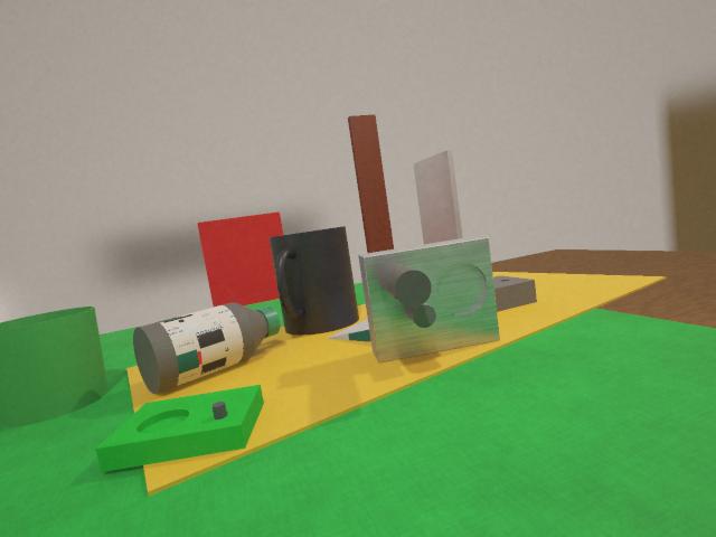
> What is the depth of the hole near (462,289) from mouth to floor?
4 mm
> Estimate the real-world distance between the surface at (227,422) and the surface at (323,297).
232 mm
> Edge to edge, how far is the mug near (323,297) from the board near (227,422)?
145 mm
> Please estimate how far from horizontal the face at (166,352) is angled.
75 degrees
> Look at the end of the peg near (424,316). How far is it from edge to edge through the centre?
18 mm
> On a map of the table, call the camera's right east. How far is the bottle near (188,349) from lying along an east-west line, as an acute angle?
45 degrees
